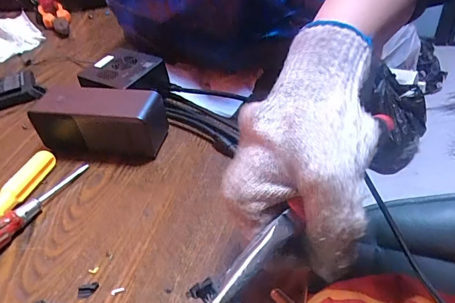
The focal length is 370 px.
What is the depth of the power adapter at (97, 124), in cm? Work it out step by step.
Edge pixels: (28, 117), (168, 125)
True span ≈ 15.2 cm
Span in pixels = sqrt((168 - 28)^2 + (125 - 117)^2) = 140 px
Distance = focal length * true span / span in pixels = 370 * 15.2 / 140 = 40.2 cm
